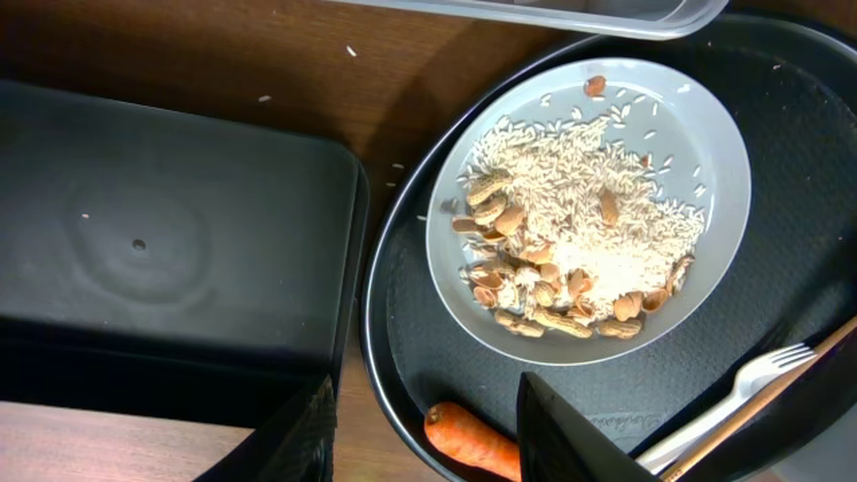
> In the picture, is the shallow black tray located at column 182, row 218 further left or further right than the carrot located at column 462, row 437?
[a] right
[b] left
[b] left
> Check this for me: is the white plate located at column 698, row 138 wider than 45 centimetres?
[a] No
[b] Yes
[a] No
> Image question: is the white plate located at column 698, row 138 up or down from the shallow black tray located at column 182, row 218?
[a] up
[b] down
[a] up
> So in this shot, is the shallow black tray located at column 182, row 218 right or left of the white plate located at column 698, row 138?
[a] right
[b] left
[b] left
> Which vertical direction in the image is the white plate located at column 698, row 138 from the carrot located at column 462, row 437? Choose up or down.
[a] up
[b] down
[a] up
